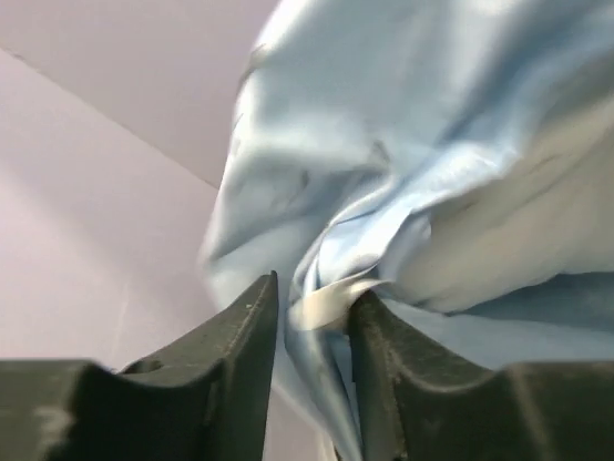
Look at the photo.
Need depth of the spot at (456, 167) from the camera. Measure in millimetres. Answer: about 132 millimetres
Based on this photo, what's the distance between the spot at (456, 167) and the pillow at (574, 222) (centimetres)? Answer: about 7.6 centimetres
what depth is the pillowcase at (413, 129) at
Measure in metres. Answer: about 0.143 metres
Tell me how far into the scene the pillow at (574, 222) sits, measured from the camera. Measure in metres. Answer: about 0.172 metres
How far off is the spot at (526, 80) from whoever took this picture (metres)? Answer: about 0.134 metres
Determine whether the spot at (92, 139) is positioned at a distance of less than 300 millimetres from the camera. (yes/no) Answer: no
